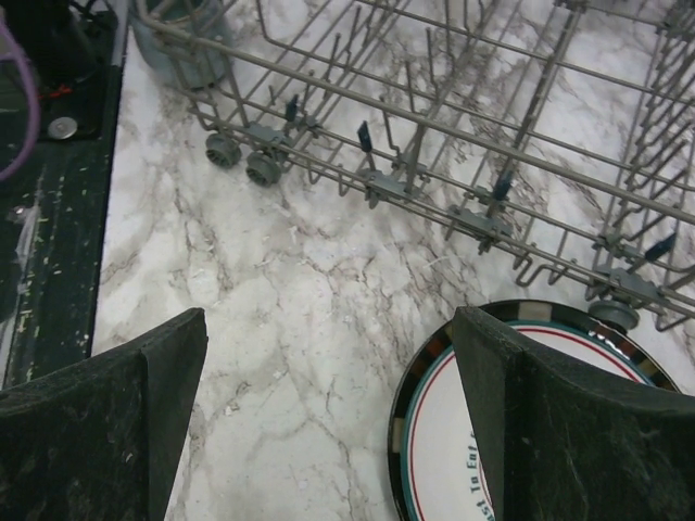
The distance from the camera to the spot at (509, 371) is 3.9 inches.
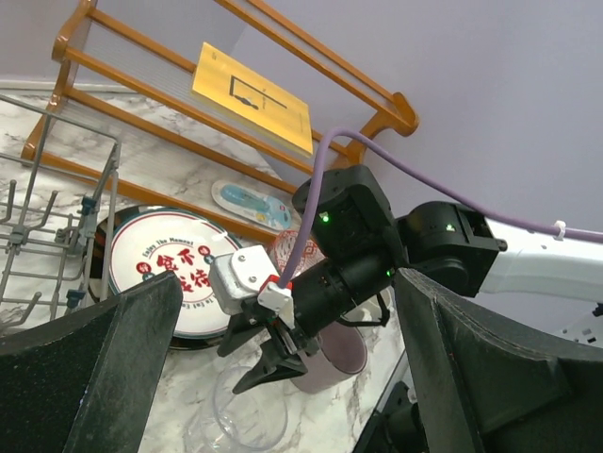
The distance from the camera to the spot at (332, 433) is 19.8 inches.
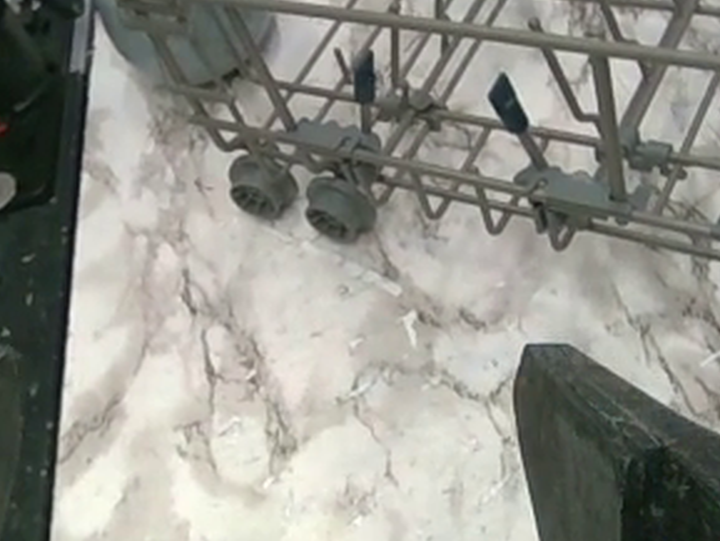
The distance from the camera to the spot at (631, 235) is 16.0 inches.
